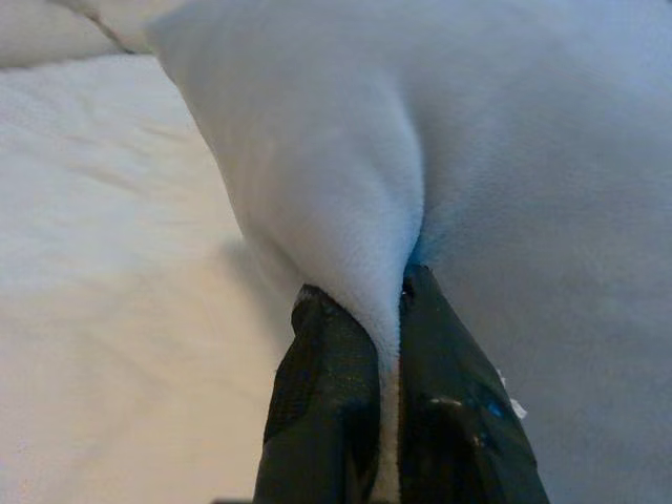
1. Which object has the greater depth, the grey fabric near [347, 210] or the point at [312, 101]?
The farther one is the point at [312, 101].
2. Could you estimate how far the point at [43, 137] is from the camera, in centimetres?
That's 58.5cm.
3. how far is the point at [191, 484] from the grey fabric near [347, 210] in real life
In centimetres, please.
Just about 22.4cm.
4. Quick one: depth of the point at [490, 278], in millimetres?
The point at [490, 278] sits about 96mm away.
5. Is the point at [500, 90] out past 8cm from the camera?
yes
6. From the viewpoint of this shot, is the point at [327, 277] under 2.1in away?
no
